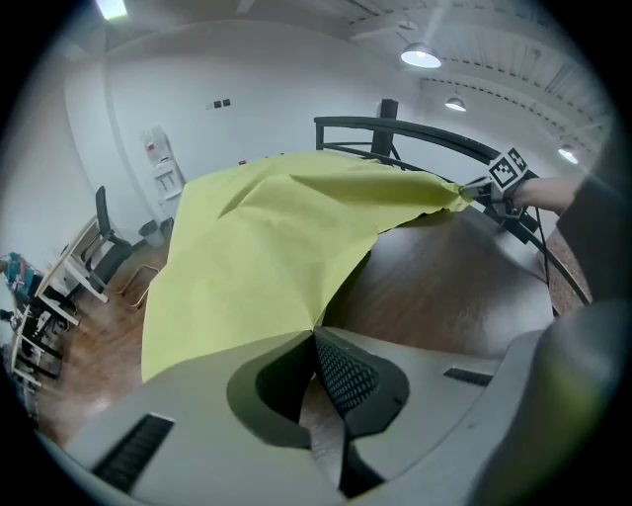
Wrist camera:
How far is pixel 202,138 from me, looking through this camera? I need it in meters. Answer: 1.34 m
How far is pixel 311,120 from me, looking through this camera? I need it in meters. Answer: 1.94 m
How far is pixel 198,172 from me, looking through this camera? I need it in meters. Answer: 1.56 m
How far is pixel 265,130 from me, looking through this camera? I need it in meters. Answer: 1.72 m
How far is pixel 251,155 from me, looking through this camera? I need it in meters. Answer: 1.85 m
